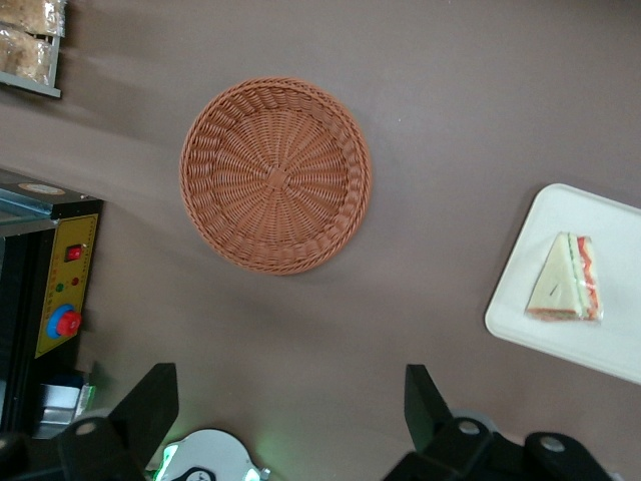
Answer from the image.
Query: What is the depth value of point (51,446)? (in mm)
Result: Around 102 mm
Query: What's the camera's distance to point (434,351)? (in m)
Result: Around 0.671 m
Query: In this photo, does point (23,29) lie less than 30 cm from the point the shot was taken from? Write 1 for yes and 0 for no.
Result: 0
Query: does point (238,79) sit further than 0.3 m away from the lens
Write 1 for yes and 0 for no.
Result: 1
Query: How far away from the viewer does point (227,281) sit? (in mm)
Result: Around 676 mm
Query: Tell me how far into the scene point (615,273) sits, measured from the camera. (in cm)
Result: Around 62.6 cm
